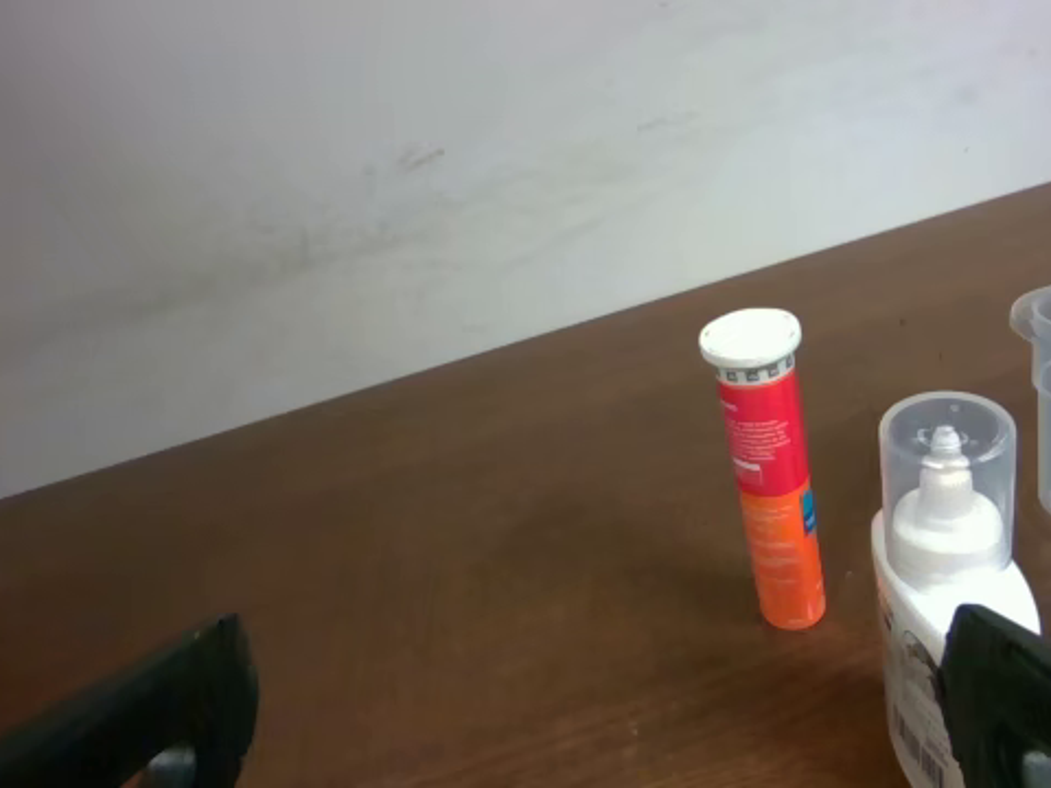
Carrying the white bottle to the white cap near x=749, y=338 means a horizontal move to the left in the frame.
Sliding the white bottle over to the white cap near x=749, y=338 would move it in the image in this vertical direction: up.
